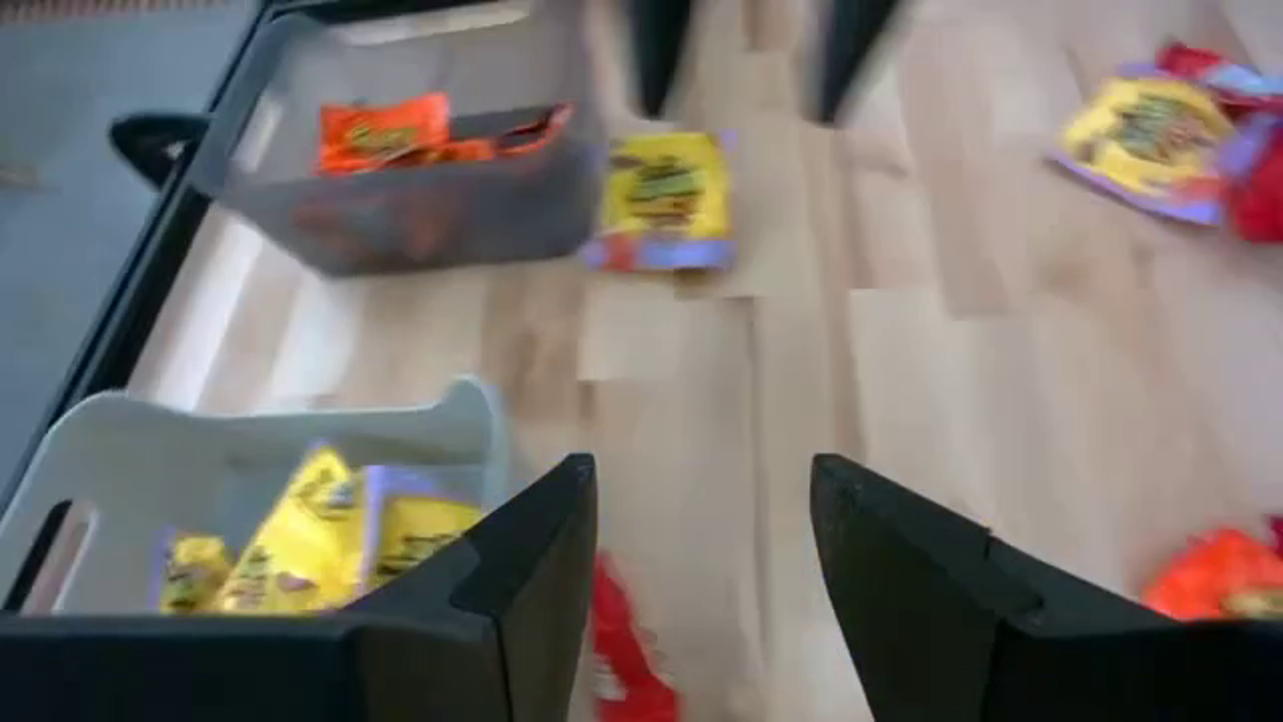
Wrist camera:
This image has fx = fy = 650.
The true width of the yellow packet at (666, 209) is 7 cm.
